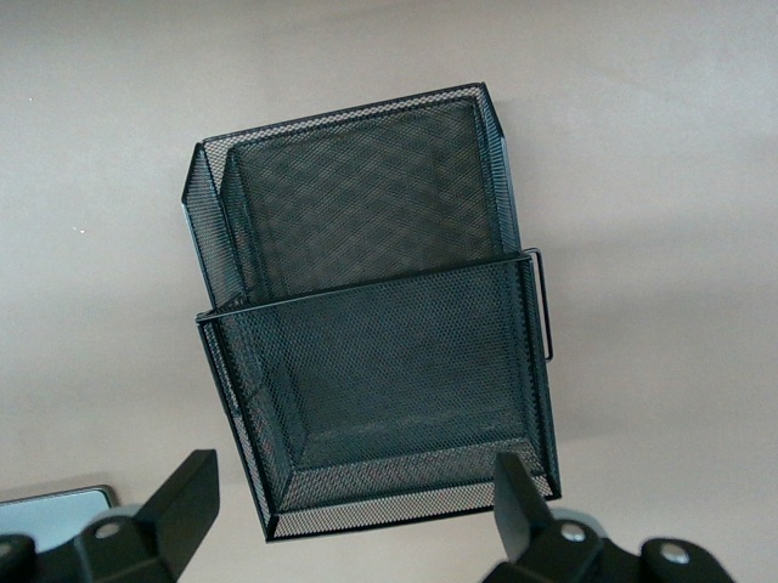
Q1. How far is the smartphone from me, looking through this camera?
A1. 560 mm

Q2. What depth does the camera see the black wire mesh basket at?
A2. 495 mm

